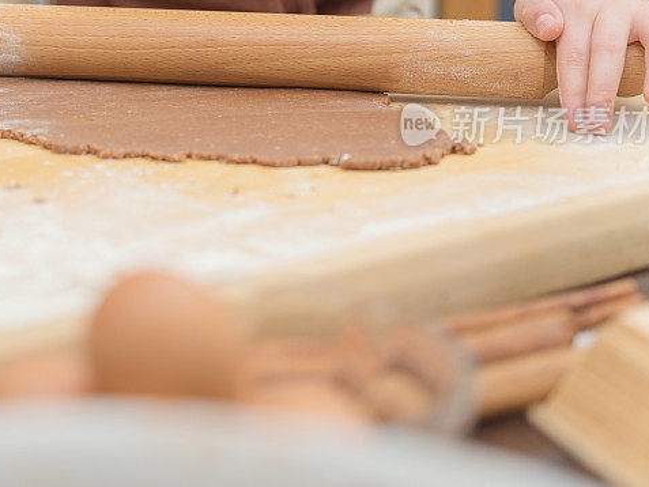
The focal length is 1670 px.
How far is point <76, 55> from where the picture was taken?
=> Its depth is about 90.2 centimeters.
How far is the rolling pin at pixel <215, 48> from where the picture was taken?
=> Its depth is about 88.5 centimeters.
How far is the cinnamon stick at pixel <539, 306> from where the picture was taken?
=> Its depth is about 60.3 centimeters.
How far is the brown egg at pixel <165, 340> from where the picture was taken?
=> Its depth is about 49.2 centimeters.
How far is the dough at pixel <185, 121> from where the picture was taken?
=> Its depth is about 82.8 centimeters.
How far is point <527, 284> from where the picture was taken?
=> Its depth is about 68.4 centimeters.
